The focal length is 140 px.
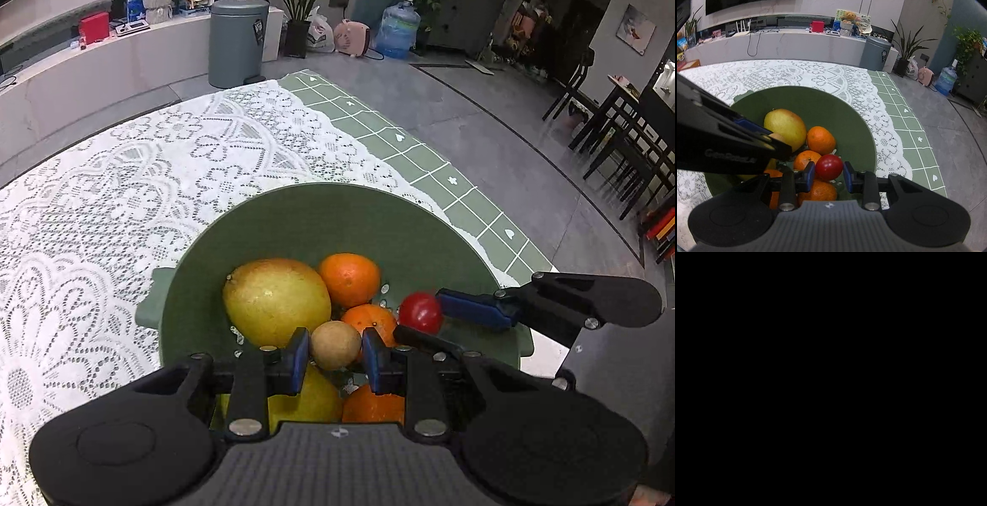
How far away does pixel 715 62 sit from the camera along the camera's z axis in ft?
4.099

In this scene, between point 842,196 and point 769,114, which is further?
point 769,114

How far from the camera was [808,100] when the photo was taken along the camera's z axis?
0.715ft

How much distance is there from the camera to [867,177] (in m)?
0.092

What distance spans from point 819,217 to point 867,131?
0.139 m

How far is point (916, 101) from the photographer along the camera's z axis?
4.167ft

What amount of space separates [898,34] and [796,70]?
168.4cm

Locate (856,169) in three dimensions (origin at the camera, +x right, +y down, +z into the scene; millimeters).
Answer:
(32, 47, 170)

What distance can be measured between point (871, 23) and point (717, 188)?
6.199ft

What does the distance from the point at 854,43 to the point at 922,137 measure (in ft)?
4.420

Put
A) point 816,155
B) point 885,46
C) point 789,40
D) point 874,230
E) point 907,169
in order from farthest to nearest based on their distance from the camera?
point 789,40
point 885,46
point 907,169
point 816,155
point 874,230

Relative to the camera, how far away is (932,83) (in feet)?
5.640

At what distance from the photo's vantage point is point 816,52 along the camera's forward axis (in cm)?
136.2

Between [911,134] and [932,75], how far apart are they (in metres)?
1.764

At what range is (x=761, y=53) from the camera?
1.299 metres

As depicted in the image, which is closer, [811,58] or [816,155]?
[816,155]

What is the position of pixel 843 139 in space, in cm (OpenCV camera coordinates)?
(2.1, 1.3, 21.2)

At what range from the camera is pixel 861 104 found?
34.3 centimetres

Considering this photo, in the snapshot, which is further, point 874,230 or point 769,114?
point 769,114

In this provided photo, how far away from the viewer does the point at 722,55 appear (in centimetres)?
120.3

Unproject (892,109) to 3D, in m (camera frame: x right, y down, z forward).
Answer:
(0.164, -0.056, 0.355)

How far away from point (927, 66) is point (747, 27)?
2528mm

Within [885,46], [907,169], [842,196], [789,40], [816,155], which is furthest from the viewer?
[789,40]
